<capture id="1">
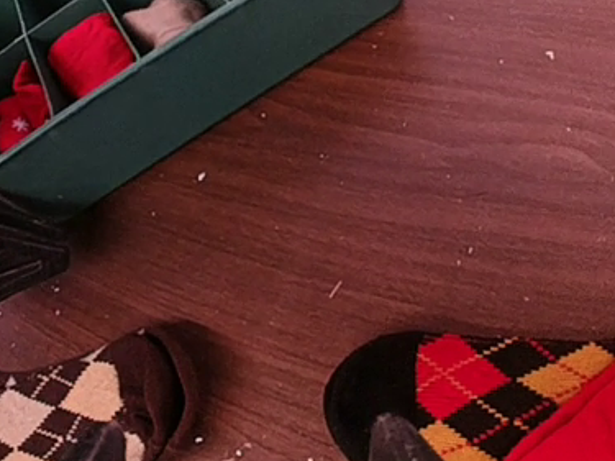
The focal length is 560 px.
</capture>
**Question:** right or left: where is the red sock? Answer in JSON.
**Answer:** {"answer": "left"}

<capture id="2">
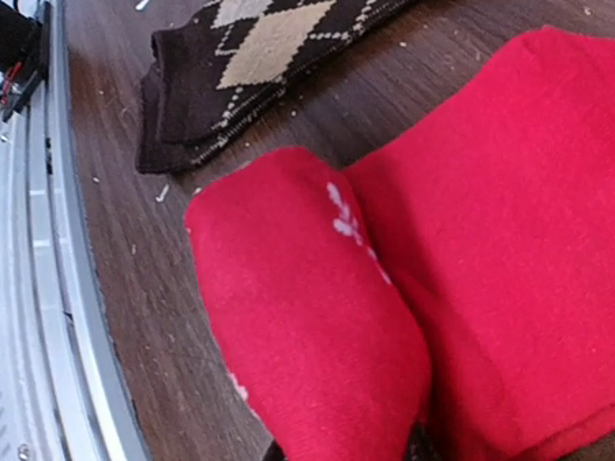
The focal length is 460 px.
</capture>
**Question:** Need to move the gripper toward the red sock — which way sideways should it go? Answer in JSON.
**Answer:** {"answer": "right"}

